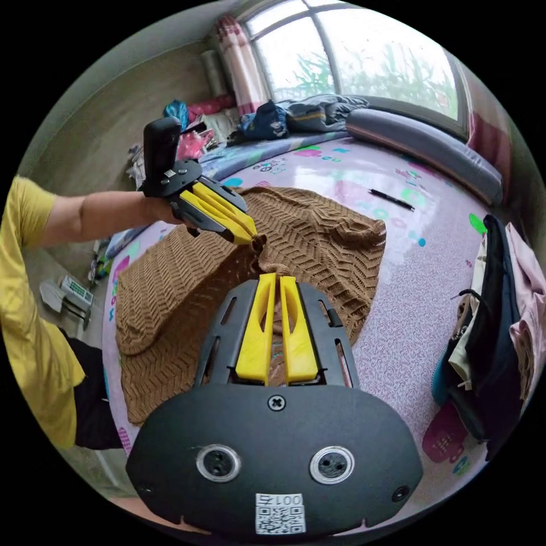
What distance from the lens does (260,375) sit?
0.059 meters

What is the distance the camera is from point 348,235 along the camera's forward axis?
0.270 metres

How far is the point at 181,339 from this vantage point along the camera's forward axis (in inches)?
9.77

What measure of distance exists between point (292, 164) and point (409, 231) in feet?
1.647

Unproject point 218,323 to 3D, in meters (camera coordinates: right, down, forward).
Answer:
(-0.029, 0.023, 0.079)

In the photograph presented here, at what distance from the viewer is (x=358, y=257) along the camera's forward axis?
0.258 m

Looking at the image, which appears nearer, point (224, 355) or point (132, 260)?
point (224, 355)

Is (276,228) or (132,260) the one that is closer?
(276,228)

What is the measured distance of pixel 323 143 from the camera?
2.199 feet

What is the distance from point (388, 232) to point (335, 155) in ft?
1.672

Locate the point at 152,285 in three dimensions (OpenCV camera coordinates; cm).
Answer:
(-31.4, 1.7, 34.5)

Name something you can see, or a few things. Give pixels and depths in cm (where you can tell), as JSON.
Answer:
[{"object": "black pen", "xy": [392, 198], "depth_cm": 33.0}, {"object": "grey bolster", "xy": [421, 148]}, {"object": "yellow shirt", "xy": [28, 318]}]

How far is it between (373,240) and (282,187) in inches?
11.83

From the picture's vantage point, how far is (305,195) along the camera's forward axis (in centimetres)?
38.4

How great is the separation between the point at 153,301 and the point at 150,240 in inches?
12.41

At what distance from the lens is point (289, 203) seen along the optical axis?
0.369 meters

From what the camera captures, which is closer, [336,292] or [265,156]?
[336,292]

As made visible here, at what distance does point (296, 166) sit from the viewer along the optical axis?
0.526m
